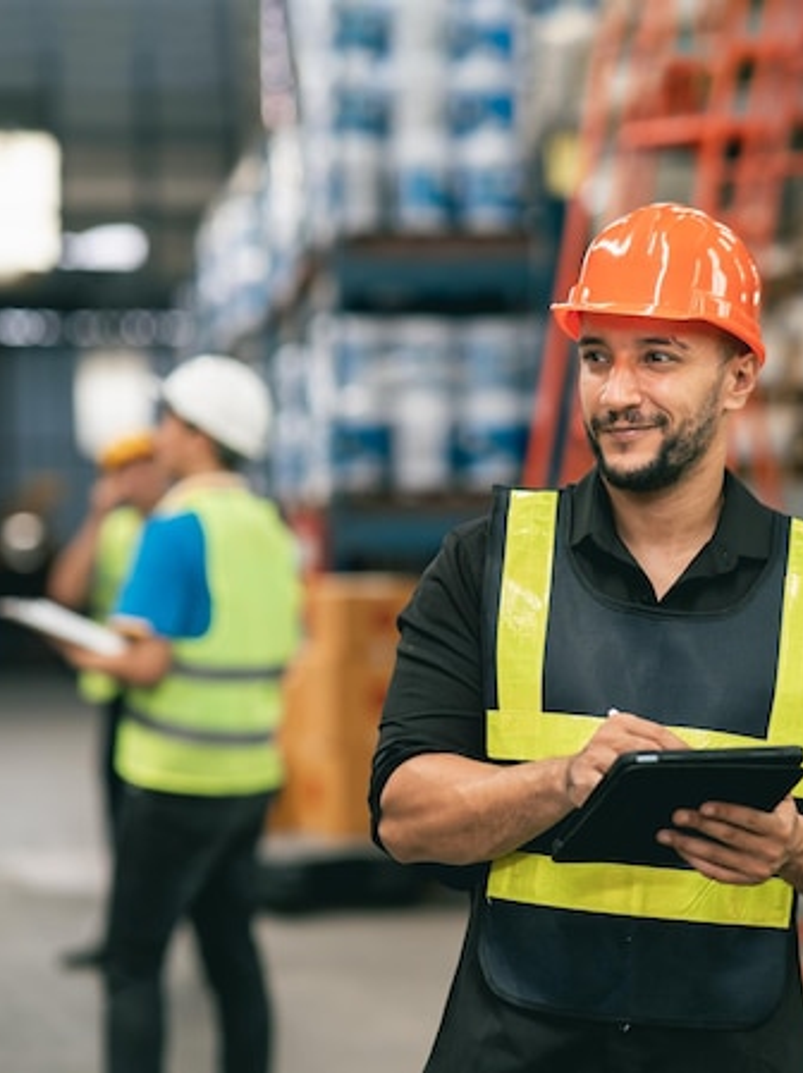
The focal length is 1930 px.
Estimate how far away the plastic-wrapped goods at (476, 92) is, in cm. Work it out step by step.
Opposite edges: (476, 49), (476, 128)
Actual size: about 33.3 cm
Size in pixels = 128 - 49 = 79 px
Distance from the camera = focal length * actual size / size in pixels = 1930 * 33.3 / 79 = 813.5 cm
